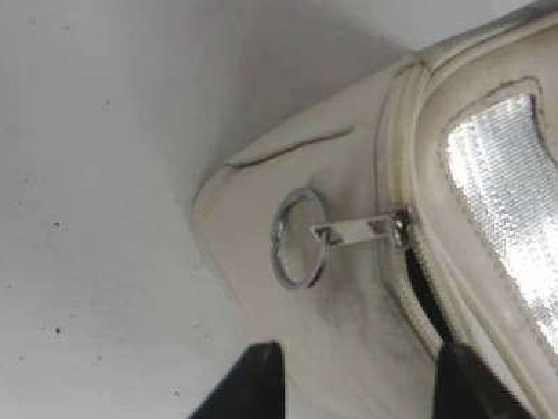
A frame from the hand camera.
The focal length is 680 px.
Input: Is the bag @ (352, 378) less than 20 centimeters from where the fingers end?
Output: yes
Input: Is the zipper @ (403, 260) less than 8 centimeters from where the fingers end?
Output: yes
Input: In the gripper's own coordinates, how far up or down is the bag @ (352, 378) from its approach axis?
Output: 5.6 centimeters down
